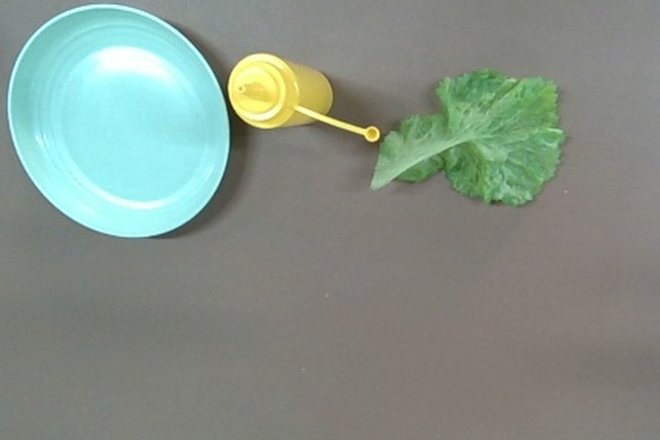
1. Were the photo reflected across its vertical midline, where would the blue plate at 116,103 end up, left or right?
right
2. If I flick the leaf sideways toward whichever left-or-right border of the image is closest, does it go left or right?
right
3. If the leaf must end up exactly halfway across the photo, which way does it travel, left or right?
left
